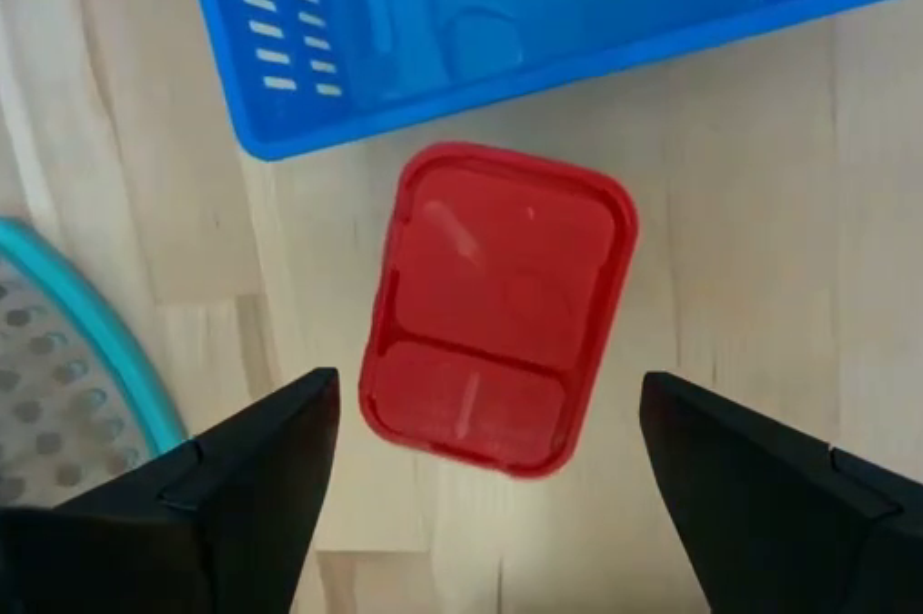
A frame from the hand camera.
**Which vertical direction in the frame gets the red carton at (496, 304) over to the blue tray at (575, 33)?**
up

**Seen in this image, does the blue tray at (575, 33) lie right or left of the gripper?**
right

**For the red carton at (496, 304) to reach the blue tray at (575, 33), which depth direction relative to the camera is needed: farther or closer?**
farther

